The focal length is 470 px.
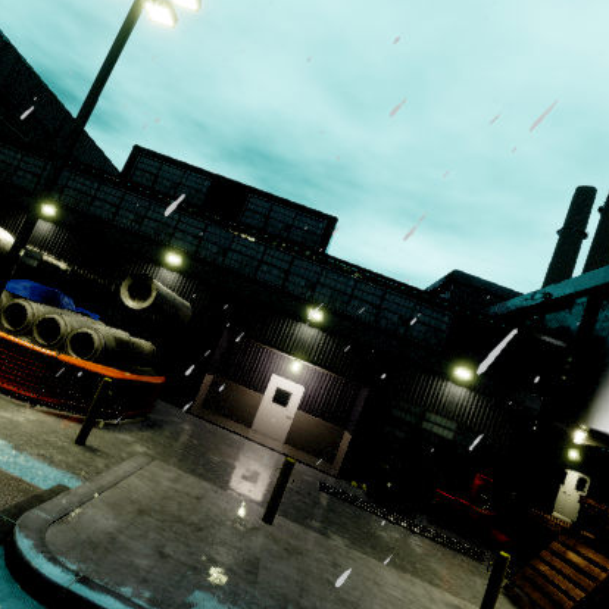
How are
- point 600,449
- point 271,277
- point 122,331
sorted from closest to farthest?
1. point 122,331
2. point 271,277
3. point 600,449

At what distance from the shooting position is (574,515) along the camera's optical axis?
23.2 meters

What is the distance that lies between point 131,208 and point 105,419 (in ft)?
36.8

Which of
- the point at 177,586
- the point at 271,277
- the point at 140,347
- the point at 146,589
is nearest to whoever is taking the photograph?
the point at 146,589

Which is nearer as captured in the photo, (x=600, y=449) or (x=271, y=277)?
(x=271, y=277)

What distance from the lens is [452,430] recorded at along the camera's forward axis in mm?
18414

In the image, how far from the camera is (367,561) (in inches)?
360

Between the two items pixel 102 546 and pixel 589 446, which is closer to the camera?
pixel 102 546

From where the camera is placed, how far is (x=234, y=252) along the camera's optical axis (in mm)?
19156

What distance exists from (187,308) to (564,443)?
49.0 feet

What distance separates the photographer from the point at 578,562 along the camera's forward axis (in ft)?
35.9

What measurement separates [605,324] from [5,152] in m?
25.6

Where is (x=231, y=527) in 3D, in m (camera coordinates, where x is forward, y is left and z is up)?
(7.73, 1.24, -3.64)

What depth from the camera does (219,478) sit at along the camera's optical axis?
10.8 meters

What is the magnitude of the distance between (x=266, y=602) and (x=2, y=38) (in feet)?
112

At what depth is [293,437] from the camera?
1996 centimetres

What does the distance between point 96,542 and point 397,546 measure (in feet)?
27.9

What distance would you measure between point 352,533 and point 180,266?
472 inches

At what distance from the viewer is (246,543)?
7350mm

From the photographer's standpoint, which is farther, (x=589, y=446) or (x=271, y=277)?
(x=589, y=446)

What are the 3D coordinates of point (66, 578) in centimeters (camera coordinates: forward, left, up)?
(441, 232, -264)

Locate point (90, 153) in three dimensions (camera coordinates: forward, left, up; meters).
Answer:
(40.01, 19.35, 13.56)

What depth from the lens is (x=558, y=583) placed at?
10818 millimetres
